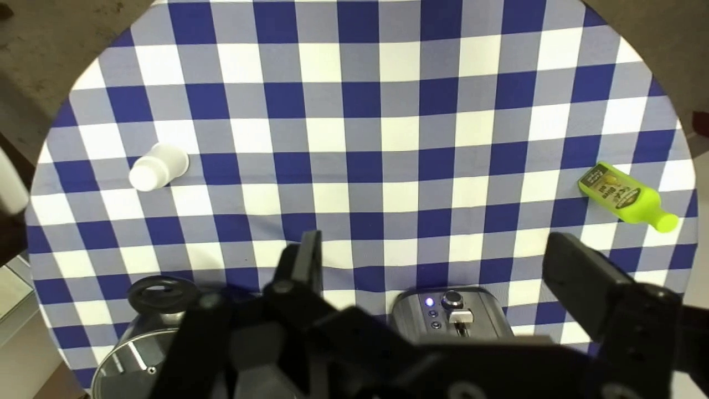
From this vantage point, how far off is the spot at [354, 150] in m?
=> 0.489 metres
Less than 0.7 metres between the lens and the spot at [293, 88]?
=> Yes
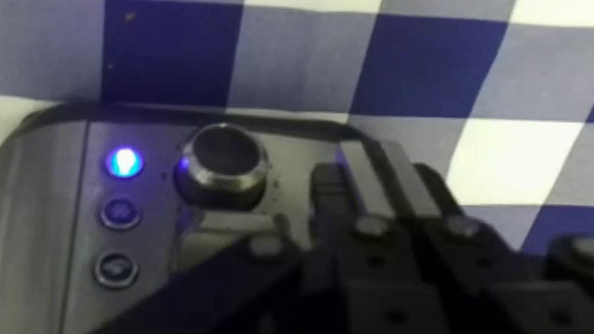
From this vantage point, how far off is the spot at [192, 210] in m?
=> 0.210 metres
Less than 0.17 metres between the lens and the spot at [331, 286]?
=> Yes
